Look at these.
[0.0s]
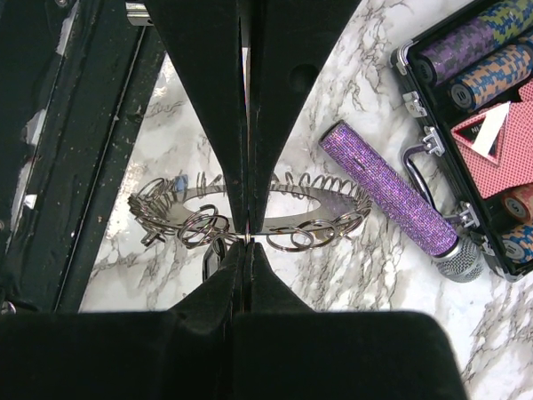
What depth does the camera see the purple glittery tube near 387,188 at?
~36.8 cm

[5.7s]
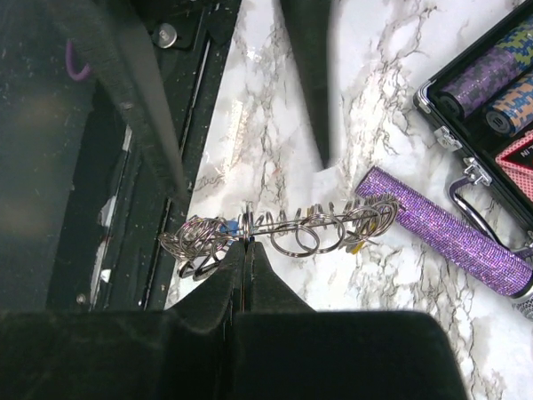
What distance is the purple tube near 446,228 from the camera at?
~34.6 cm

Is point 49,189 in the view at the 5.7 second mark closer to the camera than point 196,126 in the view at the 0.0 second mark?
no

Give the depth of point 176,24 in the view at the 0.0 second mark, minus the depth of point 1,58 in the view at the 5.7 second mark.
-37.0 cm

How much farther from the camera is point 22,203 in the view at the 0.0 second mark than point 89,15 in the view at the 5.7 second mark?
27.9 cm

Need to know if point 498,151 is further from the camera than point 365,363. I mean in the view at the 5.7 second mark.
yes

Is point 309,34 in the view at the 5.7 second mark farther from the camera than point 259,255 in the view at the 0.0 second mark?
no

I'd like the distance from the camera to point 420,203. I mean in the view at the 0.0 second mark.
~37.4 cm

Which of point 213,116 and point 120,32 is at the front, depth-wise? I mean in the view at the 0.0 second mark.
point 213,116

